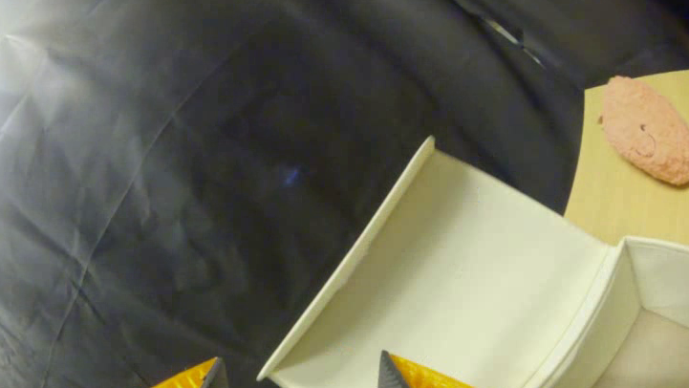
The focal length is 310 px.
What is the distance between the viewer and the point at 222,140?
479 millimetres

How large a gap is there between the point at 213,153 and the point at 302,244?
8.84 inches

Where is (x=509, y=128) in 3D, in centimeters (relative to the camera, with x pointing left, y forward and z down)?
(-35.1, 58.8, -16.9)

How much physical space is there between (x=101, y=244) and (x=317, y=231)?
1.268 feet

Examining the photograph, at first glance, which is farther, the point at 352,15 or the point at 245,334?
the point at 352,15

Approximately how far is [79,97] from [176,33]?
236 millimetres

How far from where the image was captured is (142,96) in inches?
17.85

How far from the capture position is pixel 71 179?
413 mm

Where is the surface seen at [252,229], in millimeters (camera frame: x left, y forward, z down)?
(146, 481, 64)

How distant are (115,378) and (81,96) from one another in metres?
0.656

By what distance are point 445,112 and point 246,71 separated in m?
0.367

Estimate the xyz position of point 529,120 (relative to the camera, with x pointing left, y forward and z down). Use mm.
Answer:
(-415, 596, -201)

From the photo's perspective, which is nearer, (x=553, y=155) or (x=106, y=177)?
(x=106, y=177)

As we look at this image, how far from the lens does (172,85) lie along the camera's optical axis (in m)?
0.466

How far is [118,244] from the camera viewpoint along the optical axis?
428mm

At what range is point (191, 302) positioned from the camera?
0.449 m

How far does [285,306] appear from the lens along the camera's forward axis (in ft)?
1.587

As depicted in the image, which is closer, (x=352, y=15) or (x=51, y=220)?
(x=51, y=220)

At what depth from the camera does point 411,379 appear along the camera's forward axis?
10.6 cm

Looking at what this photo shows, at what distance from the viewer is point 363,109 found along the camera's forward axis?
526 mm

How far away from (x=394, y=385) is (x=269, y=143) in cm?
45.2
